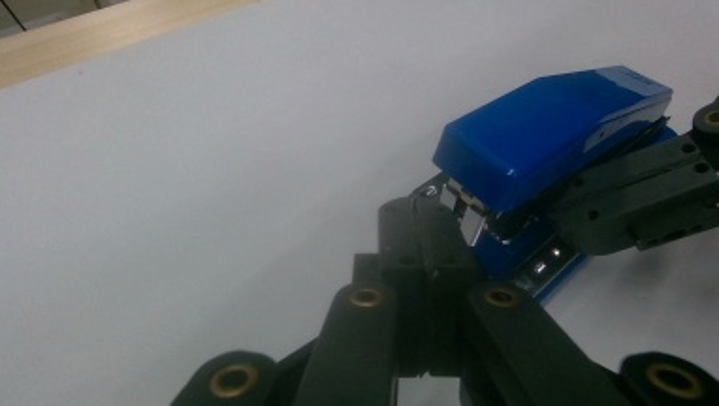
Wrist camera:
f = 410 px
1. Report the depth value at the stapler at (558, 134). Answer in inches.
3.6 in.
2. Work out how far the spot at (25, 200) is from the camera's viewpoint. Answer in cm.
About 16.4 cm.
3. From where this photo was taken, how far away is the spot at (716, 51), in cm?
Approximately 22.9 cm.
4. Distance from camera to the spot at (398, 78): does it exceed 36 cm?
No.
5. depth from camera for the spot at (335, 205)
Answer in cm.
About 16.1 cm.
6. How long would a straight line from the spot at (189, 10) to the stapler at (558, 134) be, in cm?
I get 29.6 cm.
